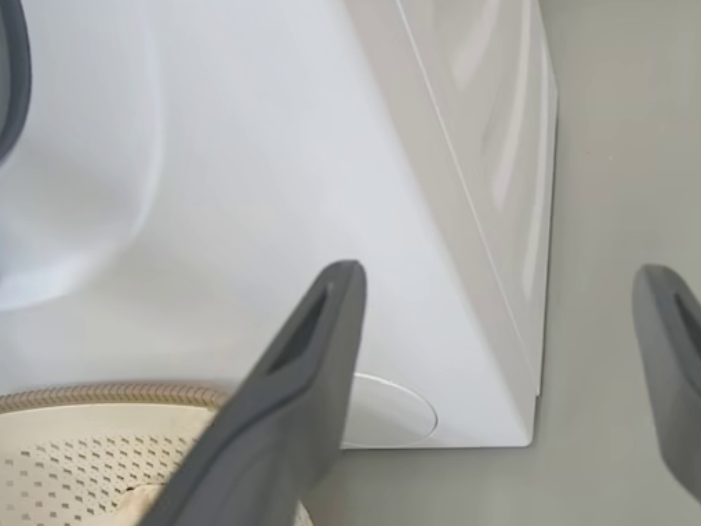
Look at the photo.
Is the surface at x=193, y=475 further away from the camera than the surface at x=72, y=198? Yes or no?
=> no
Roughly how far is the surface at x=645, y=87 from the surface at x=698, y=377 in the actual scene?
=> 0.686 metres
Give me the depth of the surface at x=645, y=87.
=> 0.677 metres
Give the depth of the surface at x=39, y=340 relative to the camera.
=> 0.484 metres
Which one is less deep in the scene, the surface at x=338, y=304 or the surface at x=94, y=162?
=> the surface at x=338, y=304
